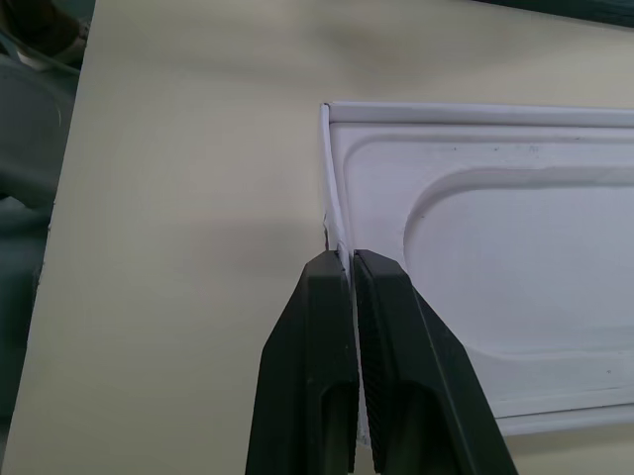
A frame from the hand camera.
**Question:** Now find how far the white box located at (515, 257) is from the surface at (321, 130).
A. 18.5 centimeters
B. 30.2 centimeters
C. 6.9 centimeters
D. 11.3 centimeters
**Answer:** C

**Question:** Checking: how far is the surface at (577, 168) from my camera right now?
A. 12.3 centimeters
B. 37.1 centimeters
C. 21.4 centimeters
D. 7.1 centimeters
**Answer:** A

**Question:** Depth of the white box located at (515, 257) from the viewer?
A. 11.3 centimeters
B. 23.3 centimeters
**Answer:** A

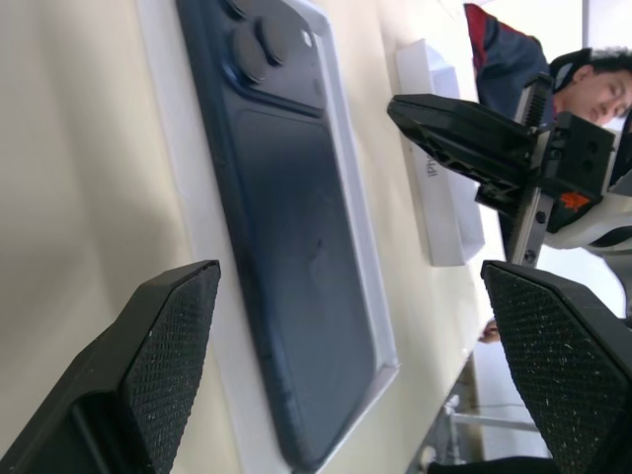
**Question:** Now find how far the white lid located at (440, 197) is from the person located at (592, 80).
A. 28.4 centimeters
B. 89.8 centimeters
C. 50.5 centimeters
**Answer:** B

**Question:** Checking: how far is the person located at (592, 80) from my camera right now?
A. 66.4 centimeters
B. 130.8 centimeters
C. 183.6 centimeters
D. 93.2 centimeters
**Answer:** D

**Question:** Depth of the surface at (592, 186) from the viewer?
A. 36.4 centimeters
B. 17.0 centimeters
C. 167.5 centimeters
D. 78.1 centimeters
**Answer:** B

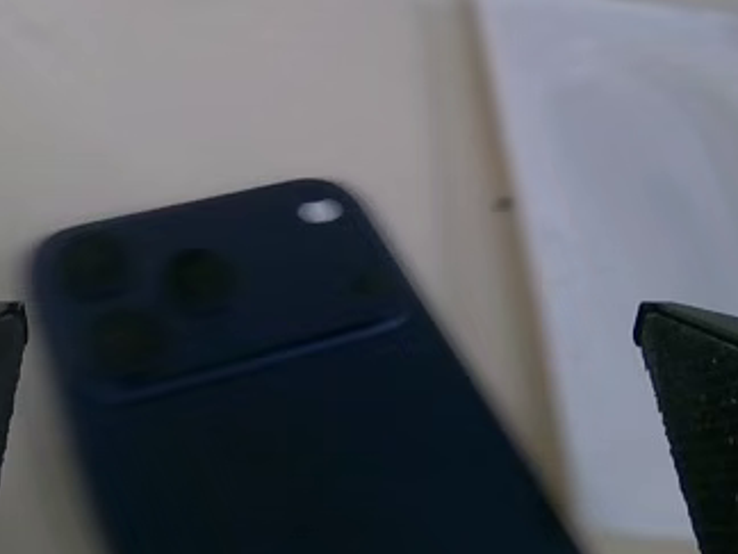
**Question:** Now find how far the surface at (691, 158) is from the surface at (320, 345).
A. 41.5 centimeters
B. 7.3 centimeters
C. 23.2 centimeters
D. 13.0 centimeters
**Answer:** D

**Question:** Checking: how far is the surface at (46, 447) from my camera right now?
A. 7.0 centimeters
B. 15.3 centimeters
**Answer:** B

**Question:** Depth of the surface at (486, 137) from the viewer?
A. 14.6 centimeters
B. 23.2 centimeters
**Answer:** B

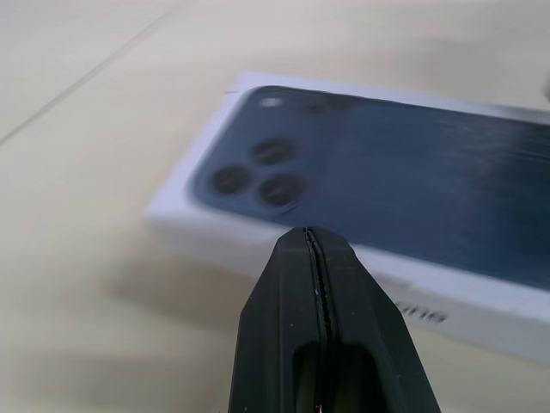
**Question:** Now find how far the surface at (333, 162) is from the surface at (315, 113).
A. 1.7 centimeters
B. 2.9 centimeters
**Answer:** B

**Question:** Checking: how far is the surface at (333, 162) from my camera right now?
A. 19.9 centimeters
B. 12.0 centimeters
**Answer:** B

**Question:** Depth of the surface at (173, 178) from the viewer?
A. 8.2 centimeters
B. 12.8 centimeters
**Answer:** B

